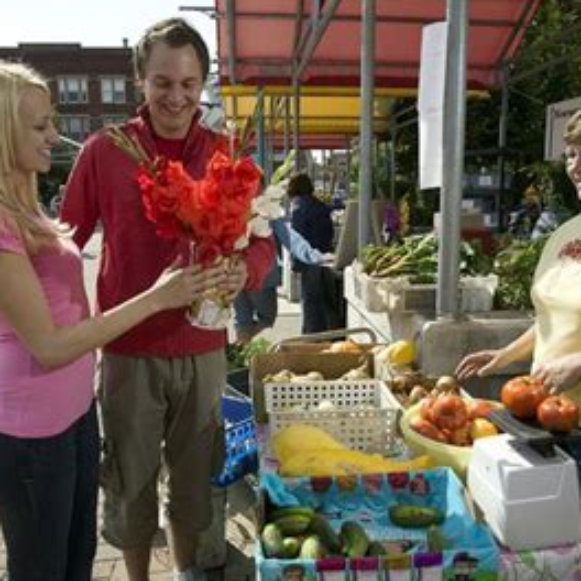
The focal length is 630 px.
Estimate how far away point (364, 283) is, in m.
3.703
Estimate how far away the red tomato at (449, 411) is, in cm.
212.9
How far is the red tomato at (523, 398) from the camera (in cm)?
169.1
